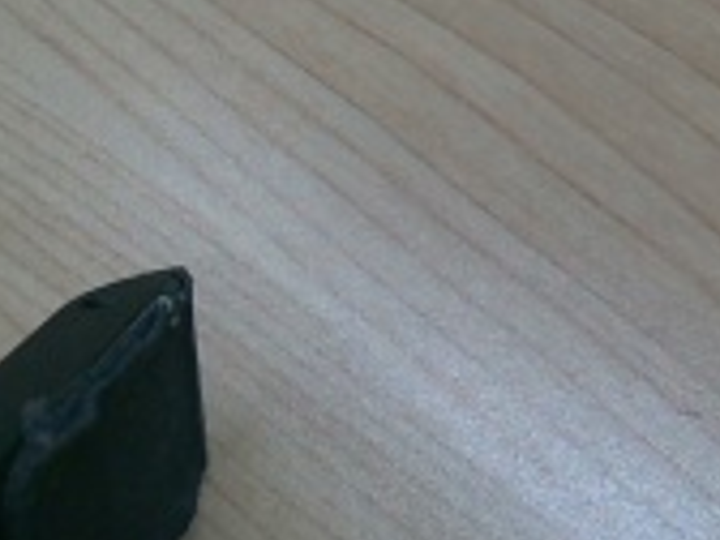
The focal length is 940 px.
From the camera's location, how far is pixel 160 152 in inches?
5.03

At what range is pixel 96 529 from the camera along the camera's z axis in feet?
0.239

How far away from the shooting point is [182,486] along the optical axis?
0.309 feet

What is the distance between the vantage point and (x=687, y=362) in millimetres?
104

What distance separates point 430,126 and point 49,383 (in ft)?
0.220

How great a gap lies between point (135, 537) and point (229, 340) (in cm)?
3.7

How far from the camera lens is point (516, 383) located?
4.17 inches

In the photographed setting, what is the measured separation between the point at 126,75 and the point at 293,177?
3.1 cm

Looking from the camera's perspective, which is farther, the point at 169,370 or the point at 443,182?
the point at 443,182

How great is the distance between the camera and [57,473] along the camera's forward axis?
0.221 ft

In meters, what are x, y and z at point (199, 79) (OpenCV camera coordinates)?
(-0.022, -0.026, 0.133)

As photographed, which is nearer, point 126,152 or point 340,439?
point 340,439

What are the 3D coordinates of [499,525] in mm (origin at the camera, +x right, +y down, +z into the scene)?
(15, 27, 99)

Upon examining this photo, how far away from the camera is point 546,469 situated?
101 mm

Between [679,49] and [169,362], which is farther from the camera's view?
[679,49]

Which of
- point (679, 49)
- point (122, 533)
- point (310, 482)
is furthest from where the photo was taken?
point (679, 49)

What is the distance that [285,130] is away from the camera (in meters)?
0.127

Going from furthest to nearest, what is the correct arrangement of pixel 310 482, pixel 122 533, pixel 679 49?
pixel 679 49 → pixel 310 482 → pixel 122 533

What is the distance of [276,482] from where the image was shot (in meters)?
0.104

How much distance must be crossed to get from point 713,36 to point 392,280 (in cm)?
5.8

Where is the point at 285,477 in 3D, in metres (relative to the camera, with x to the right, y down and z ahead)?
(-0.008, 0.023, 0.105)

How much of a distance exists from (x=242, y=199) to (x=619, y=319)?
0.050m

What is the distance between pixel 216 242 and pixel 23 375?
1.87 inches
